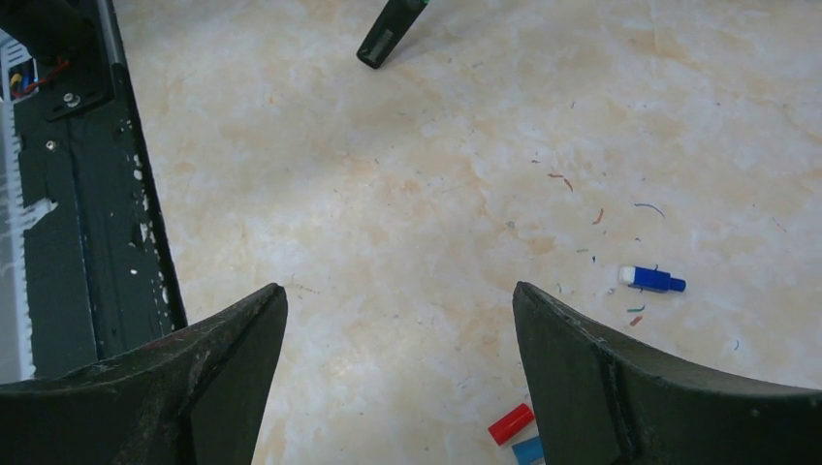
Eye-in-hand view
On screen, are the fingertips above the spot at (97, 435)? yes
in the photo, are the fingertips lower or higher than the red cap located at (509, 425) higher
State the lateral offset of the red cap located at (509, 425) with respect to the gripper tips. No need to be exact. 7 centimetres right
